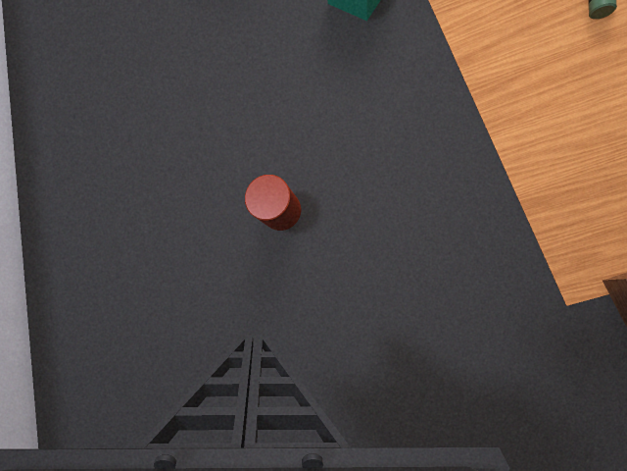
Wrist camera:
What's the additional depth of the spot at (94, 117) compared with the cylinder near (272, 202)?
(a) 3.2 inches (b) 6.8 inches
a
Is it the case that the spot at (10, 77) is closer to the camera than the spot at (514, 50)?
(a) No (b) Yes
a
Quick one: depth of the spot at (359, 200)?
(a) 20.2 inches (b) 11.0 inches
b
